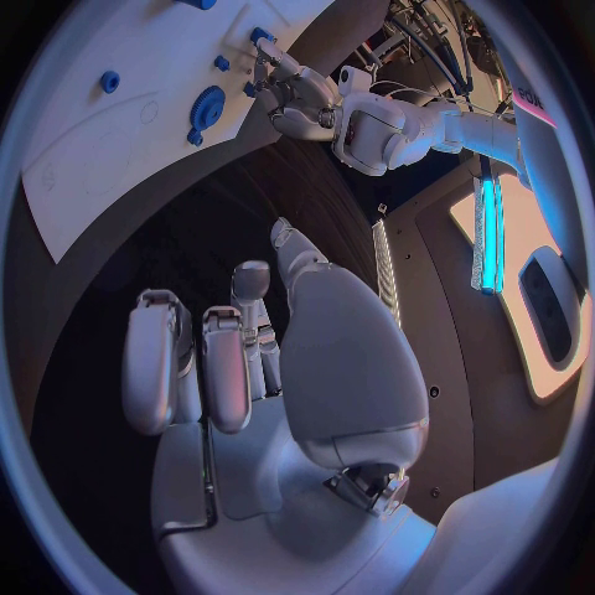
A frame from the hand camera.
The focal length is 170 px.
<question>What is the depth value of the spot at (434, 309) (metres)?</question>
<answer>Depth: 1.33 metres.</answer>
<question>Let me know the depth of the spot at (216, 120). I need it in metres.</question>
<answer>Close to 0.19 metres.</answer>
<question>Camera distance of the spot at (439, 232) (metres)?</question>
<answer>The depth is 1.62 metres.</answer>
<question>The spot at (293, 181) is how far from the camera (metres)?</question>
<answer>It's 1.36 metres away.</answer>
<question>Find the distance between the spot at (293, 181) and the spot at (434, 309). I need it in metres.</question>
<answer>Estimated: 1.71 metres.</answer>
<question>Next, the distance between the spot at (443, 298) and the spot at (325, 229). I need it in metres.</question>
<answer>Roughly 1.35 metres in a straight line.</answer>
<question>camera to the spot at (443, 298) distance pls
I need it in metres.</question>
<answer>That's 1.30 metres.</answer>
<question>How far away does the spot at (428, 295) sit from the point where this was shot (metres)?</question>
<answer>Around 1.45 metres.</answer>
